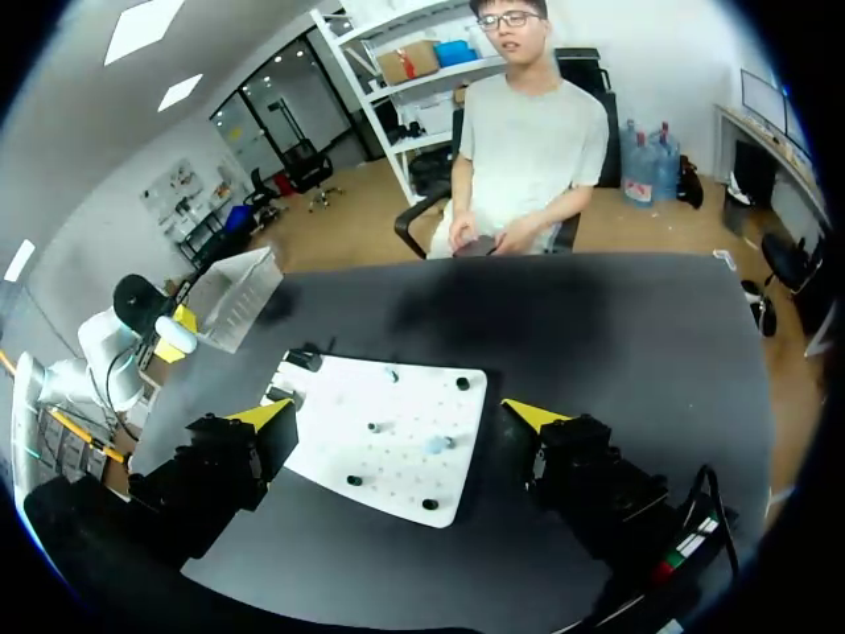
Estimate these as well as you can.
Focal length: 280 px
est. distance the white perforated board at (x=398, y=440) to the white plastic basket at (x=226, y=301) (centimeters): 42.4
